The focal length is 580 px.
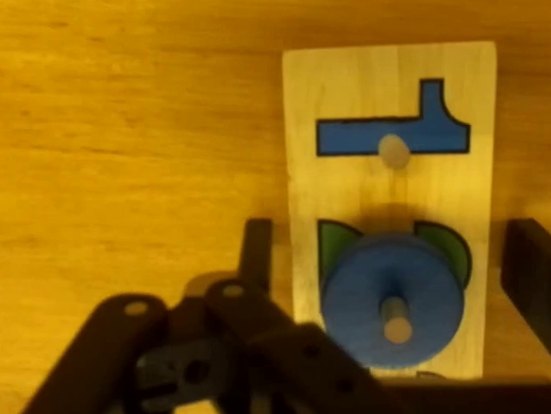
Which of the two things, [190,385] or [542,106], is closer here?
[190,385]

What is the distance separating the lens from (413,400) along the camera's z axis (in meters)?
0.089

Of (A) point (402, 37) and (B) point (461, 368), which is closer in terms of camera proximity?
(A) point (402, 37)

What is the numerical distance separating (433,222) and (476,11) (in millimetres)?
58

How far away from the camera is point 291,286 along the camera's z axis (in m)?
0.179

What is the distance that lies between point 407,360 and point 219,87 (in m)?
0.091

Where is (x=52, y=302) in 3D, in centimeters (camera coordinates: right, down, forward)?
(-7.1, 3.0, 18.9)

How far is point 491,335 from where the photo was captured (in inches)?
6.99

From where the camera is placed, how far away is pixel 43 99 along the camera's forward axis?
0.169 meters

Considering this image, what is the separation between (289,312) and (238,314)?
0.231ft

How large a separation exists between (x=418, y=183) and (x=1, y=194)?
12.4cm

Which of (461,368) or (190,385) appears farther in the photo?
(461,368)

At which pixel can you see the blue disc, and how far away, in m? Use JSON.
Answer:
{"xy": [355, 306], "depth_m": 0.158}

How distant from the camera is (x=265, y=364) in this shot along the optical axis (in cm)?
9.5

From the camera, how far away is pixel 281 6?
15.5 centimetres

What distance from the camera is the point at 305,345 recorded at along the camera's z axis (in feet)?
0.313

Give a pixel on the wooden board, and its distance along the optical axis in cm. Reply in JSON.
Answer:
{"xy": [349, 191], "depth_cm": 16.6}

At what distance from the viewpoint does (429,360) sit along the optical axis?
175 mm

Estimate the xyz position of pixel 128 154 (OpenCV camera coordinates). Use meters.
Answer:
(-0.043, -0.015, 0.171)
